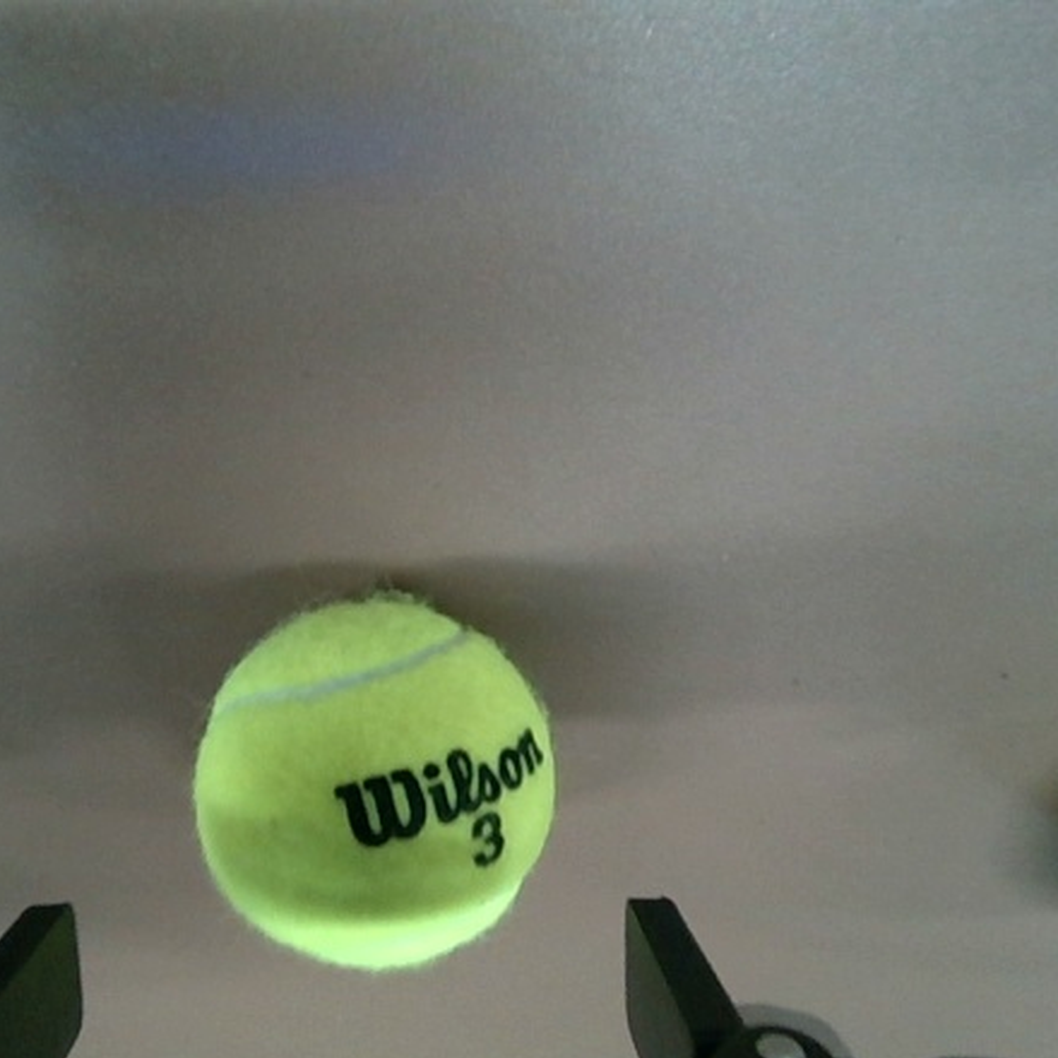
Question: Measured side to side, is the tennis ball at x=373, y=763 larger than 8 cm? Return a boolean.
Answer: False

